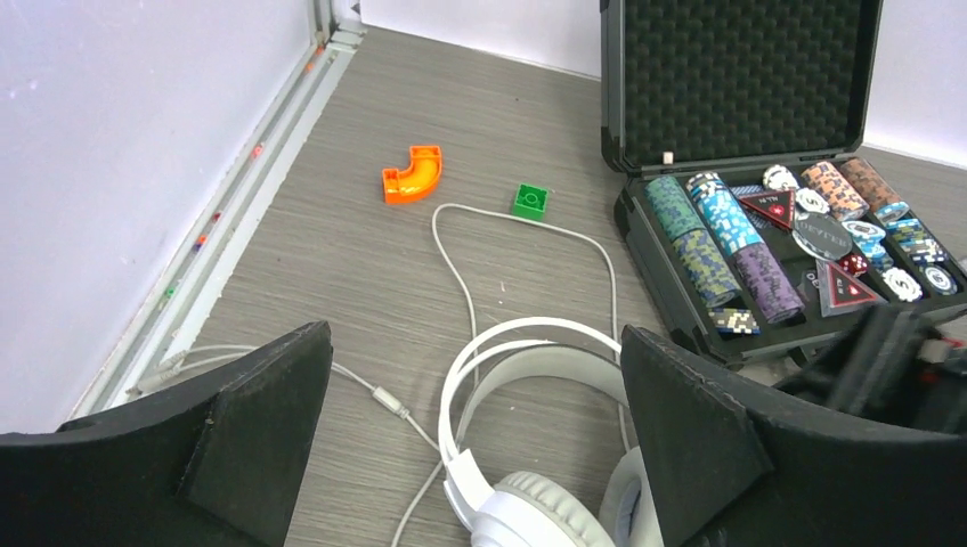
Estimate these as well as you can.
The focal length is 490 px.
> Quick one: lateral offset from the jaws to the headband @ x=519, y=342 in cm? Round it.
3 to the right
